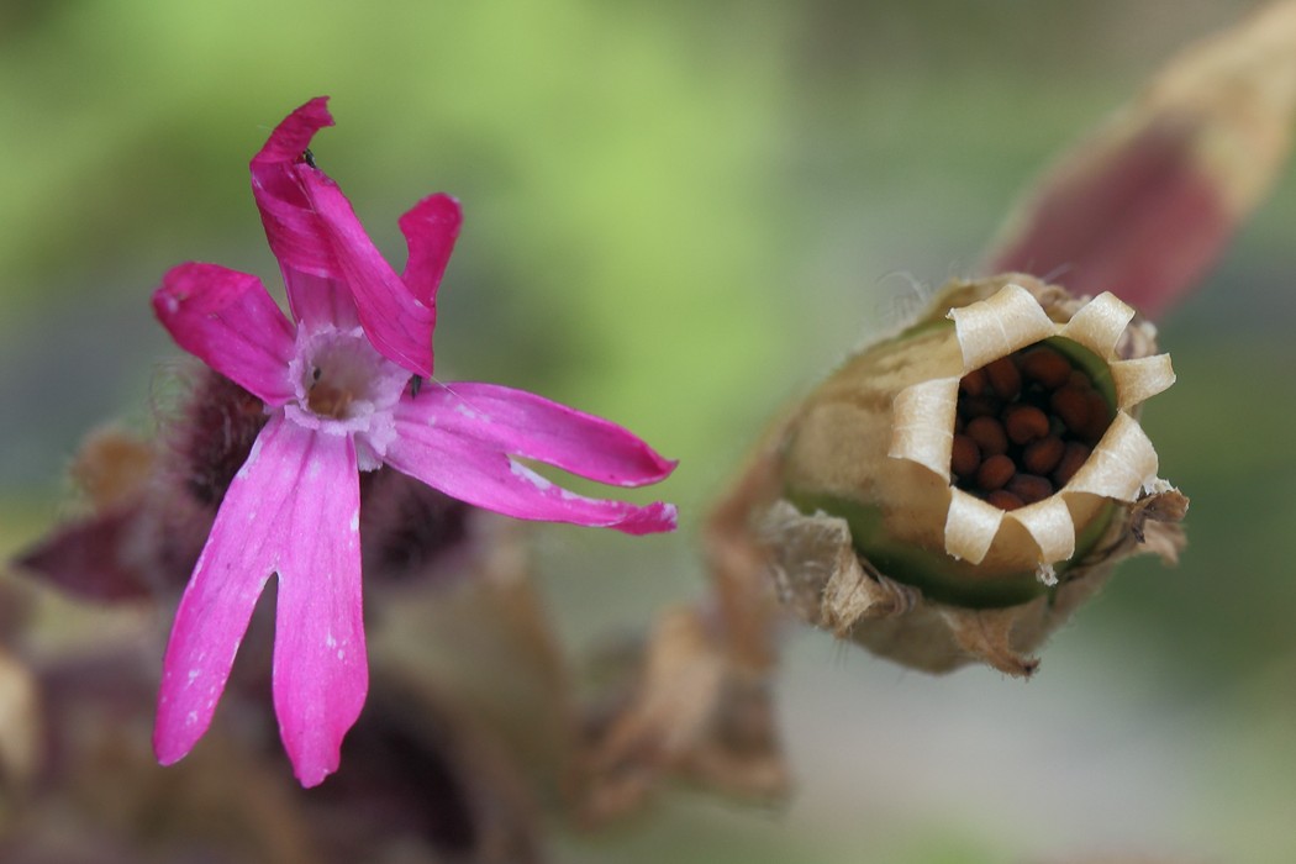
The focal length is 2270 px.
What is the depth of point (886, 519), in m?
0.076
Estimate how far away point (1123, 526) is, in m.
0.075
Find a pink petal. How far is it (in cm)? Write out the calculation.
Pixel: (233, 579)
Endpoints: (299, 776), (306, 431)
Apparent size = sqrt((306 - 299)**2 + (776 - 431)**2) = 345 px
Physical size ~ 1.1 cm
Distance = focal length * physical size / apparent size = 2270 * 1.1 / 345 = 7.2 cm
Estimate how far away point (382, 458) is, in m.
0.078
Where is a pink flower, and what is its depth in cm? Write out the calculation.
Pixel: (344, 436)
Endpoints: (299, 778), (325, 99)
Apparent size = sqrt((325 - 299)**2 + (778 - 99)**2) = 679 px
Physical size ~ 2.3 cm
Distance = focal length * physical size / apparent size = 2270 * 2.3 / 679 = 7.7 cm
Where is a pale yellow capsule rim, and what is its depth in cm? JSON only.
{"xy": [1106, 459], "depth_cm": 7.2}
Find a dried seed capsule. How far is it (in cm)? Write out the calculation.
Pixel: (909, 489)
Endpoints: (807, 617), (1118, 303)
Apparent size = sqrt((1118 - 807)**2 + (617 - 303)**2) = 442 px
Physical size ~ 1.5 cm
Distance = focal length * physical size / apparent size = 2270 * 1.5 / 442 = 7.7 cm
